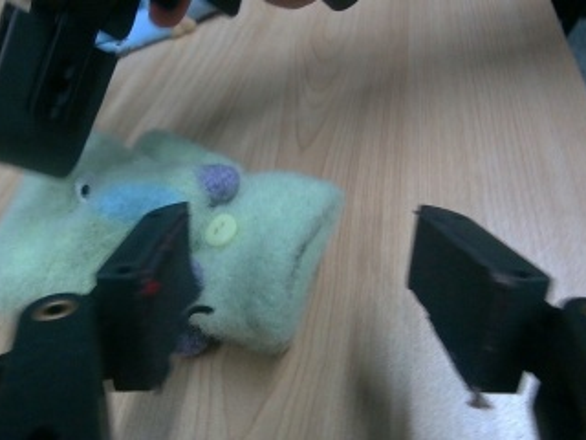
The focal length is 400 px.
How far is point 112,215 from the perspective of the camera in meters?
0.113

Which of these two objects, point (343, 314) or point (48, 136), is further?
point (343, 314)

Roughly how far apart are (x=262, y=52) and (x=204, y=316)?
0.193 metres

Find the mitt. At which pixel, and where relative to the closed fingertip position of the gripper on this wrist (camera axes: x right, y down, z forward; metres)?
(253, 270), offset (-0.013, 0.007, 0.004)

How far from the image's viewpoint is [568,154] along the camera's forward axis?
0.568ft

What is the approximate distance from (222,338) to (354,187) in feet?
0.284

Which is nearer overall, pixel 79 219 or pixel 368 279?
pixel 79 219

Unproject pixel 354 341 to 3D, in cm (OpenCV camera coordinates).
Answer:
(2.0, 4.0, 13.4)

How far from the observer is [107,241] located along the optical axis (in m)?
0.105

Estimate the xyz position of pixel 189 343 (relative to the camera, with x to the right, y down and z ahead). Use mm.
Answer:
(-35, 41, 131)

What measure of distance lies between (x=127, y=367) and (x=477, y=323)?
6.5 centimetres

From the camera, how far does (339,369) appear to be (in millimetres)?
129

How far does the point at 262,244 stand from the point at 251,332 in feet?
0.087

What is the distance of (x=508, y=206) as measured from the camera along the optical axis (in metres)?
0.161

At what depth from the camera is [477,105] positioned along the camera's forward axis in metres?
0.200

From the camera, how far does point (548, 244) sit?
0.148m

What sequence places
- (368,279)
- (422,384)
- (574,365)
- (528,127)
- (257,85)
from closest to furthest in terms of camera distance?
(574,365) → (422,384) → (368,279) → (528,127) → (257,85)

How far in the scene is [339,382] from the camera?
0.414ft

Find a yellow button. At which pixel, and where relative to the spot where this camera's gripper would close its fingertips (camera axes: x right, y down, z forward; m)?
[222, 228], offset (-0.024, -0.005, 0.011)
